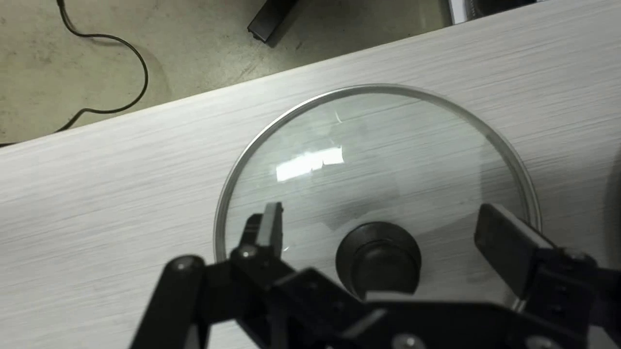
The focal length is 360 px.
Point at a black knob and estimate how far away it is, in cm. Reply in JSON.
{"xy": [383, 261], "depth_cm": 22.6}
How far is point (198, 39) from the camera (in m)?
1.119
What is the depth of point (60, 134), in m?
0.278
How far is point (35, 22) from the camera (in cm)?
116.1
